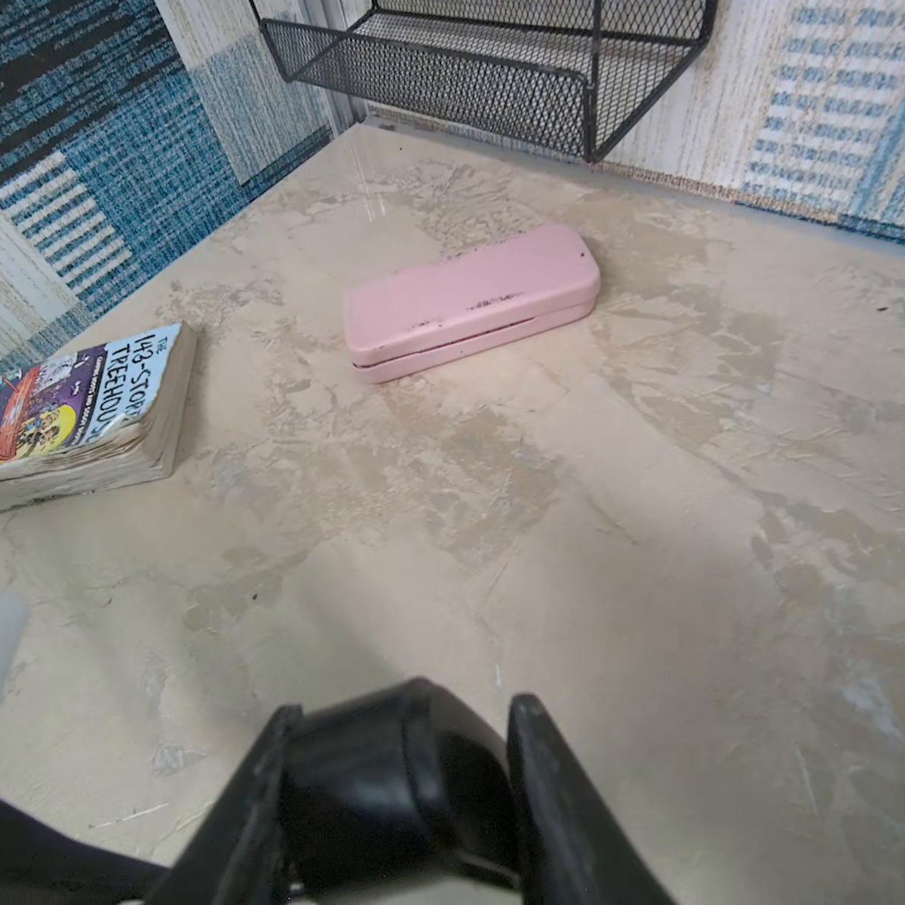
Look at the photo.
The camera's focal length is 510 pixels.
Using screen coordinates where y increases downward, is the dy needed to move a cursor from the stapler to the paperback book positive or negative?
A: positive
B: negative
B
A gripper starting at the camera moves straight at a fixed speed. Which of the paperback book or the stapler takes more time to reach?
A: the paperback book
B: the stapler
A
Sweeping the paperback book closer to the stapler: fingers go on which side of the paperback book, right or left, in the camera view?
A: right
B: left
B
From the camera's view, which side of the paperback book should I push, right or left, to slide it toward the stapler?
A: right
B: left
B
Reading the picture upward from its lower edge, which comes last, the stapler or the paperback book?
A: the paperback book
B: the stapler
A
